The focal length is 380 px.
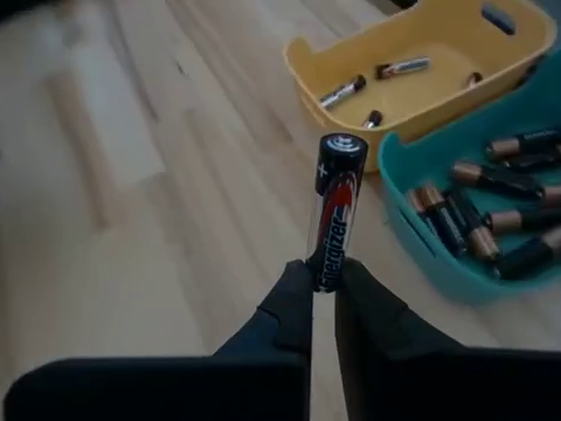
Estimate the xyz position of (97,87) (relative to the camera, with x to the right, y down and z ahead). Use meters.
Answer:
(-0.169, -0.114, 0.349)

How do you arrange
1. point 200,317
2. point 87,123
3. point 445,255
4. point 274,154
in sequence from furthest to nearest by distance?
1. point 87,123
2. point 274,154
3. point 200,317
4. point 445,255

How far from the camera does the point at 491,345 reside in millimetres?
203

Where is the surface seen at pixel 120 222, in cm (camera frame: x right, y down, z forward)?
(-11.5, 0.9, 27.3)

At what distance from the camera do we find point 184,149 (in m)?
0.299

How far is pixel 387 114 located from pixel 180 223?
172 mm

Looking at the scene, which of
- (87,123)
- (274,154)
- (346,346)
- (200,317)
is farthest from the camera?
(87,123)

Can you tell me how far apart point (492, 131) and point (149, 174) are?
0.245m

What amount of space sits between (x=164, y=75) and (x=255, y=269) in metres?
0.209

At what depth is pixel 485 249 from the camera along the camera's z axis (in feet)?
0.699

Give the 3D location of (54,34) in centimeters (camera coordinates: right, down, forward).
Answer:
(-24.0, -18.7, 40.1)

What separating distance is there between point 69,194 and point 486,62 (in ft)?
1.078

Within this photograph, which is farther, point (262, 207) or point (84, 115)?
point (84, 115)

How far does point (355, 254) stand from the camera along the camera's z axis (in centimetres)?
23.9

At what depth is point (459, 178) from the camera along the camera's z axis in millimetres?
243

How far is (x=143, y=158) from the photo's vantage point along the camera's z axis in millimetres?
300

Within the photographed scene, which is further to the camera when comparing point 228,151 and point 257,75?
point 257,75

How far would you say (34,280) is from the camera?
0.260 metres

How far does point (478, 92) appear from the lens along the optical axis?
0.220m

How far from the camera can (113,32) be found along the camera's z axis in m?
0.388

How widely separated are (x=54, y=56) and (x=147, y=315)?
301 mm

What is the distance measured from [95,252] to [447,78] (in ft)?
0.949

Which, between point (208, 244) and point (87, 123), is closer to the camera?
point (208, 244)
